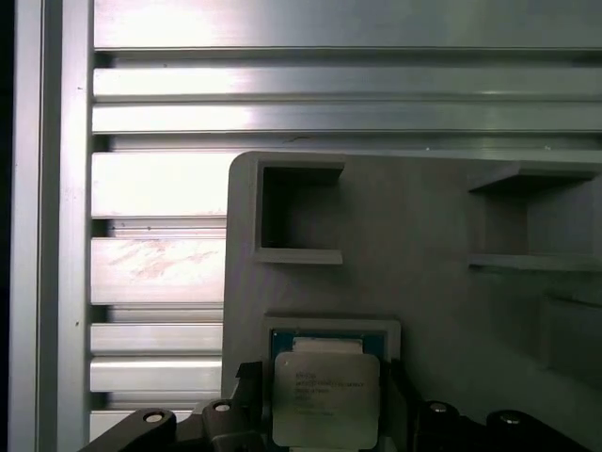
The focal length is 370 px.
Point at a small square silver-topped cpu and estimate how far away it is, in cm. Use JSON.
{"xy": [326, 393], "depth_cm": 14.7}
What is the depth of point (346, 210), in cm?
16.8
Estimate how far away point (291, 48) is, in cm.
17.6
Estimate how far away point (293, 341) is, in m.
0.151
